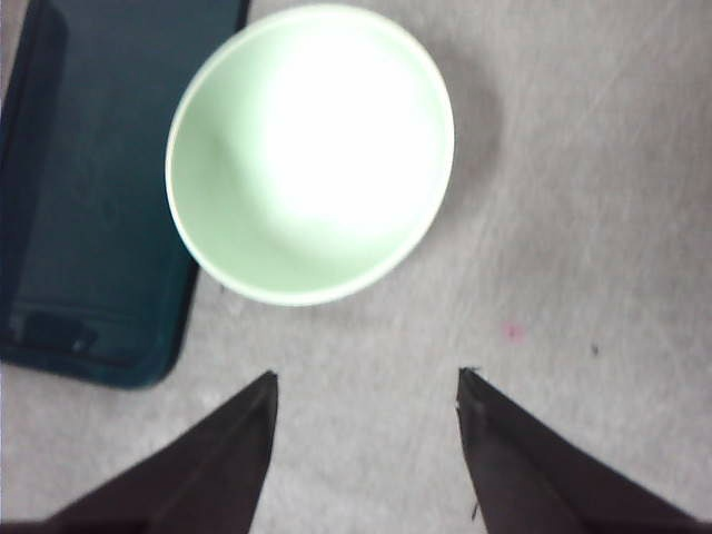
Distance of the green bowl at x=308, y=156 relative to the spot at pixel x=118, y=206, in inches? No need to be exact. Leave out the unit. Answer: 5
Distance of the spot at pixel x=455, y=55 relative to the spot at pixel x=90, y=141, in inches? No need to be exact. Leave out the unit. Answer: 9
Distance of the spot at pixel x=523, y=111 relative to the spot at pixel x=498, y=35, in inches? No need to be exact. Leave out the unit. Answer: 2
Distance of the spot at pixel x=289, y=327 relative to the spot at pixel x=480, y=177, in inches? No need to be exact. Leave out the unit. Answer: 5
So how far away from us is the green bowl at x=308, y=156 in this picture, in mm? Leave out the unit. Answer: 288
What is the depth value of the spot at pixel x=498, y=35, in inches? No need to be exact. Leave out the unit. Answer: 11
